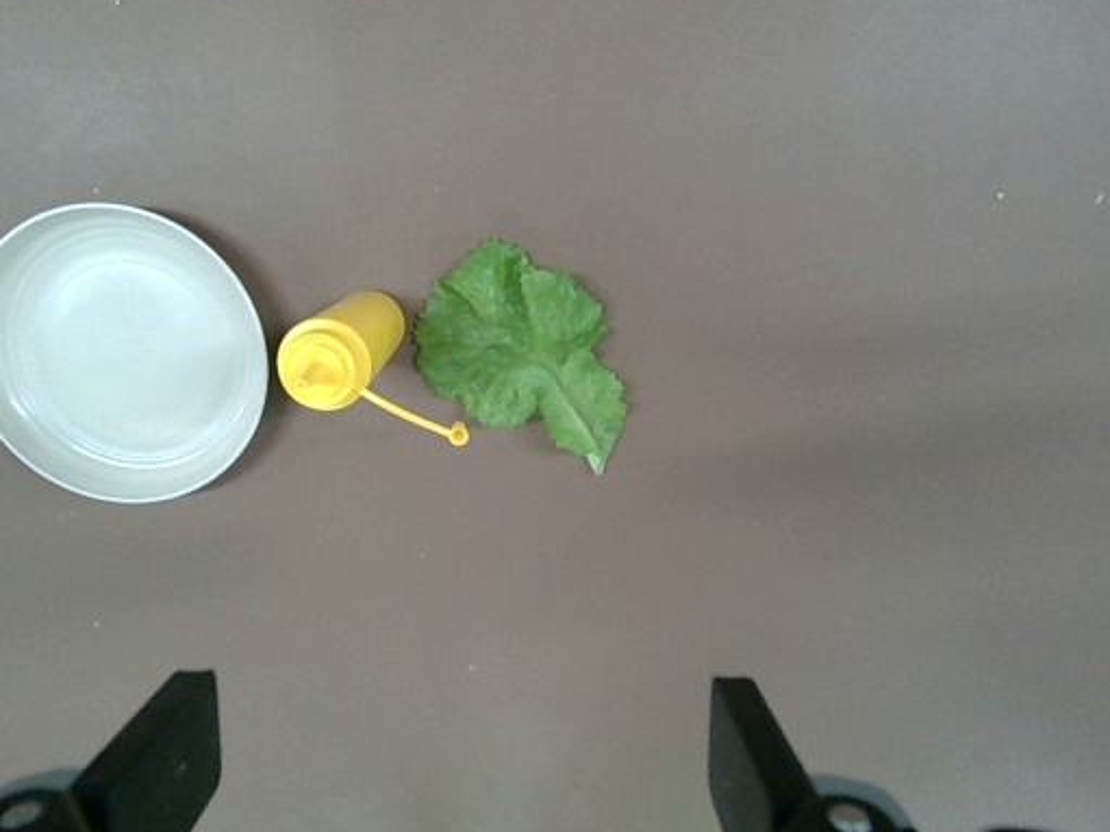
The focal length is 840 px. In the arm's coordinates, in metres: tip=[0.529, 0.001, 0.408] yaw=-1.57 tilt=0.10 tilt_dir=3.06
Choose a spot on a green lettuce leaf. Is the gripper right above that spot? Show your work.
Green lettuce leaf: at (509, 331)
Spot straight below the gripper: (509, 350)
Gap right in the picture: about 0.000 m
Gap up in the picture: about 0.013 m
Picture right, in the arm's axes = (cos(yaw), sin(yaw)) = (cos(-1.57), sin(-1.57)) = (0.001, -1.000)
Picture up, in the arm's axes = (-sin(yaw), cos(yaw)) = (1.000, 0.001)
Move = gap right * picture right + gap up * picture up = 0.000 * (0.001, -1.000) + 0.013 * (1.000, 0.001) = (0.013, 0.000) m
New position = tip + move = (0.529, 0.001) + (0.013, 0.000) = (0.542, 0.001) m
Length of the move = sqrt(0.013^2 + 0.000^2) = 0.013 m
Lined up (within 0.02 m)? 0.013 < 0.02, so yes
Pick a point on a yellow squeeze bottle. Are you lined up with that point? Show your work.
Yellow squeeze bottle: at (335, 353)
Spot straight below the gripper: (509, 350)
Gap right in the picture: about -0.082 m
Gap up in the picture: about 0.024 m
Picture right, in the arm's axes = (cos(yaw), sin(yaw)) = (cos(-1.57), sin(-1.57)) = (0.001, -1.000)
Picture up, in the arm's axes = (-sin(yaw), cos(yaw)) = (1.000, 0.001)
Move = gap right * picture right + gap up * picture up = -0.082 * (0.001, -1.000) + 0.024 * (1.000, 0.001) = (0.024, 0.082) m
New position = tip + move = (0.529, 0.001) + (0.024, 0.082) = (0.553, 0.083) m
Length of the move = sqrt(0.024^2 + 0.082^2) = 0.085 m
Lined up (within 0.02 m)? 0.085 >= 0.02, so no
